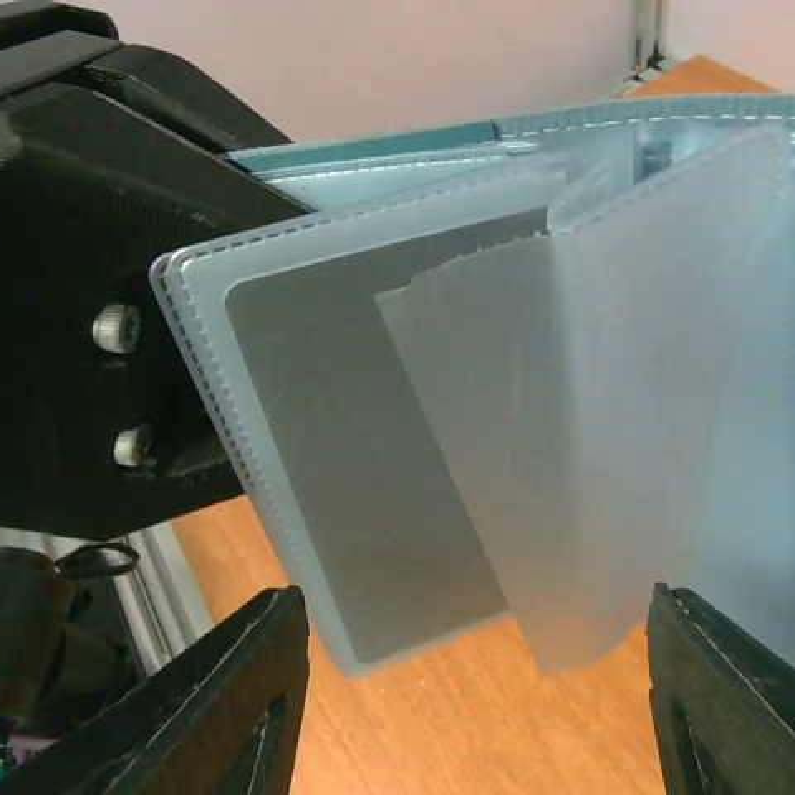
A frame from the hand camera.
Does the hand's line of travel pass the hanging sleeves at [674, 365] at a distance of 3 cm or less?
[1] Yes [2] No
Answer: [2]
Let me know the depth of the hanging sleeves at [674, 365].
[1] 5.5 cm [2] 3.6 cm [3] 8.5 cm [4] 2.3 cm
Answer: [3]
